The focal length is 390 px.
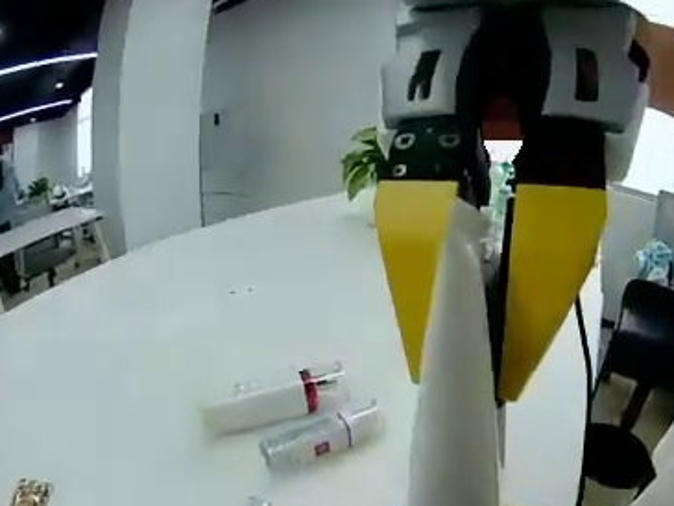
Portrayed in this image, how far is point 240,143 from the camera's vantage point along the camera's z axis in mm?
3389

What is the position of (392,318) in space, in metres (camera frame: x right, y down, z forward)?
(0.085, 0.101, 0.594)

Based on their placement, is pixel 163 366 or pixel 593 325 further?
pixel 593 325

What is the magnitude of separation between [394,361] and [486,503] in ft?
1.39

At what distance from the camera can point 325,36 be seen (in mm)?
2783

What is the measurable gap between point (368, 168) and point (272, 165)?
2.24m

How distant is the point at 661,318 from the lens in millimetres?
956

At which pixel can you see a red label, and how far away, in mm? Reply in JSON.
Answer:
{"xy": [322, 434], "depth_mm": 327}

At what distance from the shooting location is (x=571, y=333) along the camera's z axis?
53.1 centimetres

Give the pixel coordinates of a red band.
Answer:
(312,392)

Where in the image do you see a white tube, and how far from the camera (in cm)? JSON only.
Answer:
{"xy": [449, 460], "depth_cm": 6.8}

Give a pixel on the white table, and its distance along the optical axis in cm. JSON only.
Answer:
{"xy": [108, 405], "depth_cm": 41.0}

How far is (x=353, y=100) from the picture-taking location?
276.9cm

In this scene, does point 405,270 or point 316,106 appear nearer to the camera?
point 405,270

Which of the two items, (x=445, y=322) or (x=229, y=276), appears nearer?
(x=445, y=322)

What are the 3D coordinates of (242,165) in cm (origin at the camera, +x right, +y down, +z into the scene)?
(-87.4, -80.7, 343.0)

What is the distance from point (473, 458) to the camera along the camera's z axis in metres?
0.07

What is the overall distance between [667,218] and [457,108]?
1895 mm

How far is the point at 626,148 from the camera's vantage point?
0.262ft

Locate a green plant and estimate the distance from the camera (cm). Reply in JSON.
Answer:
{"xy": [366, 165], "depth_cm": 118.3}

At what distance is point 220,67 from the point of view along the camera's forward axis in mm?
3393

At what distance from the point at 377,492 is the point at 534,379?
259 millimetres
